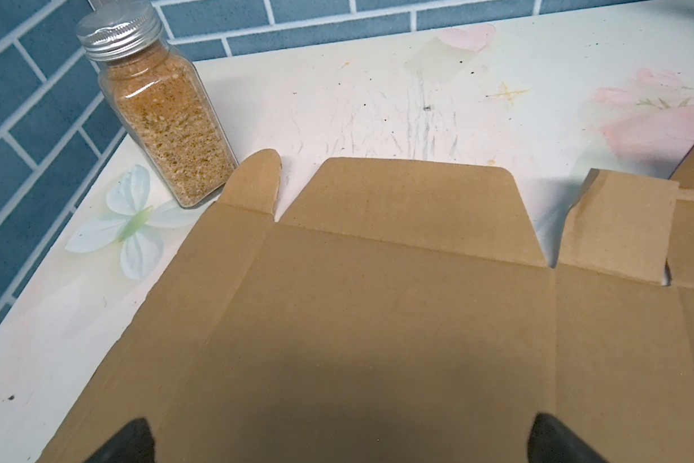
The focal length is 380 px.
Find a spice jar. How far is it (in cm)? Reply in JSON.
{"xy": [150, 83], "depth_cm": 21.7}
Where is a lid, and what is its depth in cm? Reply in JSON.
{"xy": [120, 29], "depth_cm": 19.9}
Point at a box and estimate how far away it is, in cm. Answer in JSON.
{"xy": [346, 351], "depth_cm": 18.9}
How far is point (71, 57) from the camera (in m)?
0.379
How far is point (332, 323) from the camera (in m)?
0.199
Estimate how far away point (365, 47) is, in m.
0.382
